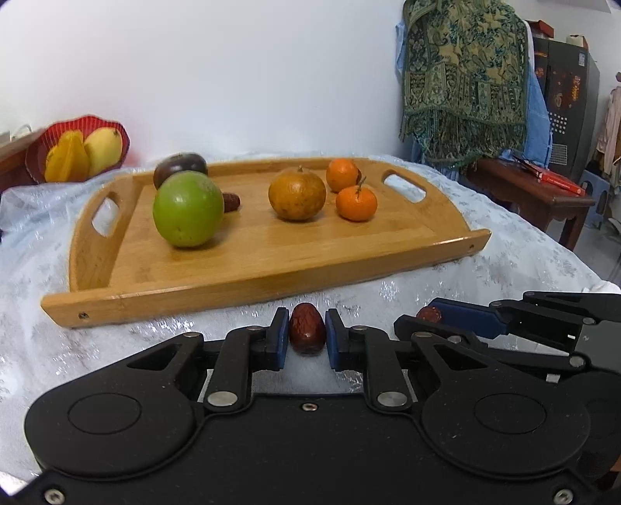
the green fruit at pixel (187, 208) range from camera (metres) = 0.195
estimated depth of the dark purple fruit at pixel (180, 164) (metres) = 0.289
the draped green shawl at pixel (462, 78) vs the point at (131, 228) farther = draped green shawl at pixel (462, 78)
deeper object, the brown-orange fruit at pixel (297, 194) vs the wooden tray at pixel (271, 267) = brown-orange fruit
distance from camera to the dark side table at pixel (524, 190) (metres) = 0.552
the point at (391, 35) vs the red date at pixel (306, 328) closest = red date at pixel (306, 328)
depth to the point at (196, 73) (metres) = 0.530
